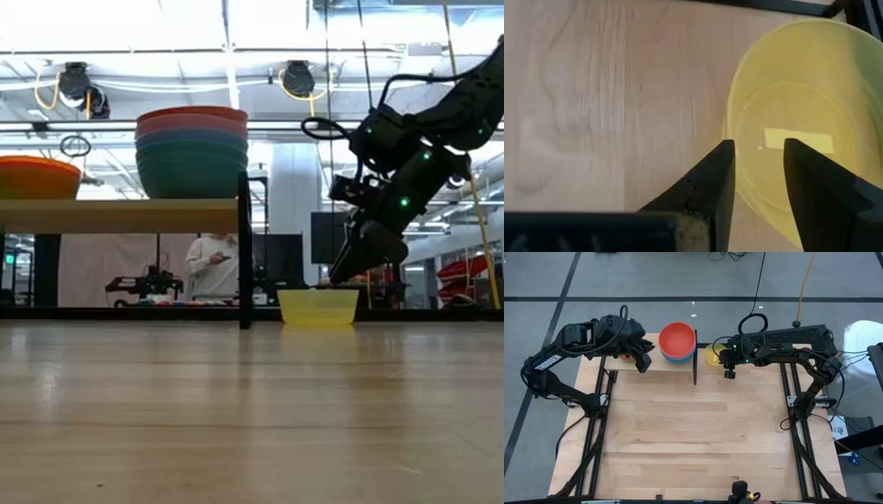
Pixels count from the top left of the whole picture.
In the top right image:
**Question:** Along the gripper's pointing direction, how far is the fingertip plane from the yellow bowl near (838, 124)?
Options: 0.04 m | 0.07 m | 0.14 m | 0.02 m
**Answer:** 0.07 m

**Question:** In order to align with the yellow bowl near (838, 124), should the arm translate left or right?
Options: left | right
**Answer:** right

